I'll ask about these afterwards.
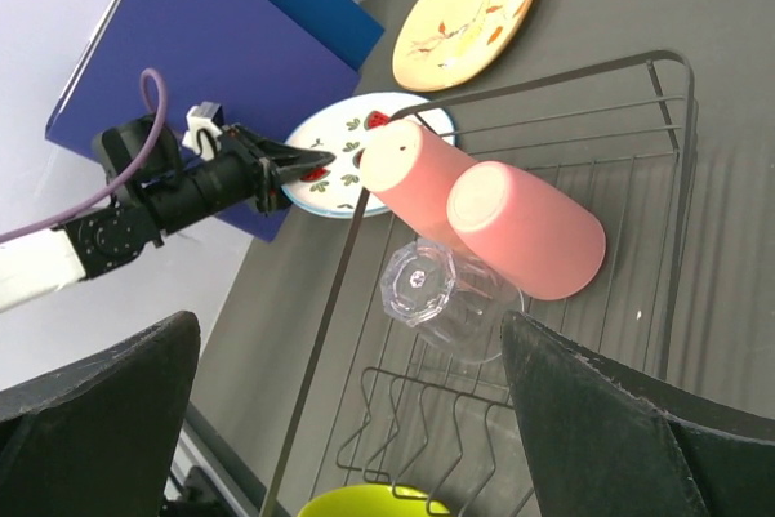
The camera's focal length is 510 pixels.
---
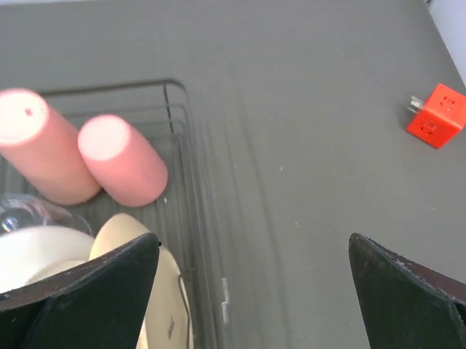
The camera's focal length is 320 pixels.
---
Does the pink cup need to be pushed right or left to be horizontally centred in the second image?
right
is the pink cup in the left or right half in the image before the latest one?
right
